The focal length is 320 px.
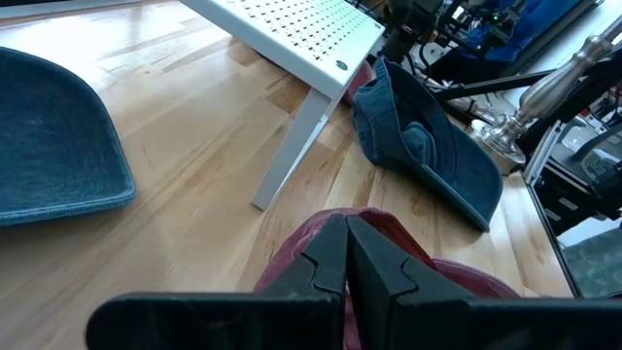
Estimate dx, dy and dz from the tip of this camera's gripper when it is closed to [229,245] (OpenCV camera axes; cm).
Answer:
(-7.4, 3.3, 13.2)

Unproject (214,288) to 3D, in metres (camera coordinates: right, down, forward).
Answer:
(-0.067, 0.075, 0.214)

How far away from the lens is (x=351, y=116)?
0.483 m

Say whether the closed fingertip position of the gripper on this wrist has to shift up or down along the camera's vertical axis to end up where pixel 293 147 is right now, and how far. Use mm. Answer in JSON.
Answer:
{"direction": "up", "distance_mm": 42}

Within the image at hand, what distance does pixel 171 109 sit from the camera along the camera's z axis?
0.314 m

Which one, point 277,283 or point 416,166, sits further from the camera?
point 416,166

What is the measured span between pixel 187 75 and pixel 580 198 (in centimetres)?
91.0

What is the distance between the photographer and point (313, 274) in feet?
0.211

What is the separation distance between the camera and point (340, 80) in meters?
0.194

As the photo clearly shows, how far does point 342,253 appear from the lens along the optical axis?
7.5cm

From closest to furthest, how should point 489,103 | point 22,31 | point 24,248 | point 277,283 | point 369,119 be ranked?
point 277,283 → point 24,248 → point 22,31 → point 369,119 → point 489,103

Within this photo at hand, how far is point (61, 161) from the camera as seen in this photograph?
217mm

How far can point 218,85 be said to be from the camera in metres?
0.379

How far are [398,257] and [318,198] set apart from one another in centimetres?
25.1

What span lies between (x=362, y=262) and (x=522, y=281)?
1.363ft

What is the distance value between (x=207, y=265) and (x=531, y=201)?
605mm

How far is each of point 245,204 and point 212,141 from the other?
0.260ft

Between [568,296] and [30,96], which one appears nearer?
[30,96]

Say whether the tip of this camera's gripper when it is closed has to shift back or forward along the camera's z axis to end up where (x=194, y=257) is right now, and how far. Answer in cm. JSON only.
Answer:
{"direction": "forward", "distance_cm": 11.3}

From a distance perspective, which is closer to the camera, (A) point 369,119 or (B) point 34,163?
(B) point 34,163

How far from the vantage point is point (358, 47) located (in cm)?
25.8

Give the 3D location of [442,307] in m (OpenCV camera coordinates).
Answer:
(0.017, 0.017, 0.041)

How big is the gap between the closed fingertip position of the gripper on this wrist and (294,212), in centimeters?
18.9

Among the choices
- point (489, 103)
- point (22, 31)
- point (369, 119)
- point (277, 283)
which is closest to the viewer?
point (277, 283)

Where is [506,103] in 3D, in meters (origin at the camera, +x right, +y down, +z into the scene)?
(0.438, -0.168, 0.704)

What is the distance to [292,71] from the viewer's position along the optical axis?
0.195m
